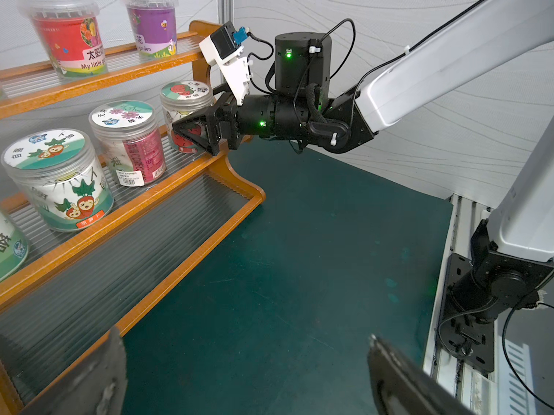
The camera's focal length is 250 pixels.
Along the gripper's forward direction, how far do the fingertips have left to the jar located at 50,163 (centimetres)? A rough figure will do. 18 centimetres.
Quick one: lateral offset from the jaws to the jar located at 50,163 (centimetres)? A rough figure will do. Left by 20 centimetres.
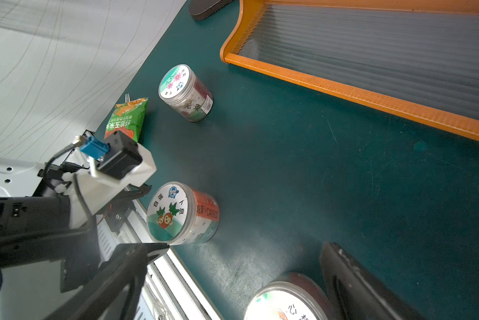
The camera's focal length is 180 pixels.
Along the gripper's forward direction, how far do the fingertips have left to the jar located at 183,92 (centimetres)? A rough figure will do. 31 centimetres.
Quick one: lateral offset from the jaws to the jar located at 183,92 (centimetres)? A rough figure will do. Left by 10 centimetres.
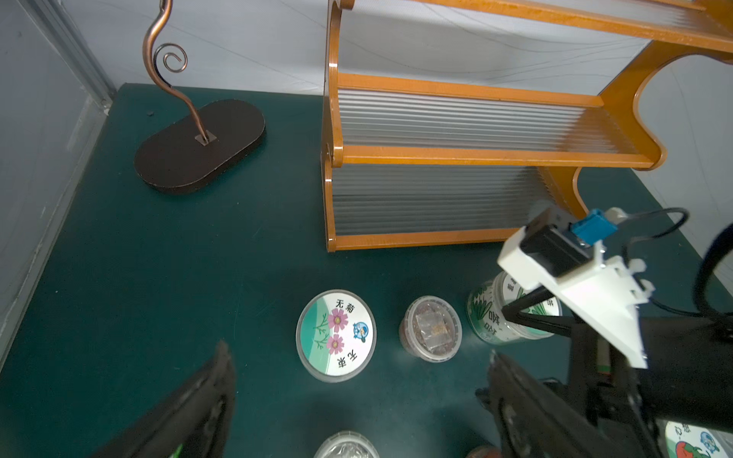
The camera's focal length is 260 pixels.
Along the gripper's forward direction, how far do the fingertips have left to the scrolled metal stand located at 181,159 (centimetres)? A rough figure will do. 34 centimetres.
Quick one: lateral offset from the jaws to the scrolled metal stand (centimetres)? A rough figure will do. Left by 29 centimetres.
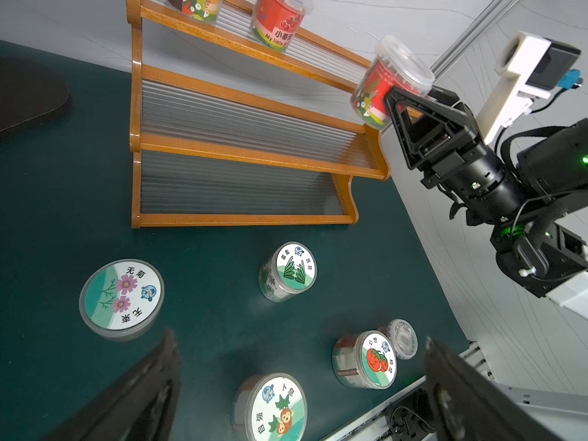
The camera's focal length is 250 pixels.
Along the gripper's forward direction, how far do the fingertips have left to the container located at 122,296 (centimetres)? A rough figure will do. 16 centimetres.
Quick one: lateral offset from the jaws to the container located at 122,296 (centimetres)? A rough figure will do. Left by 21 centimetres.
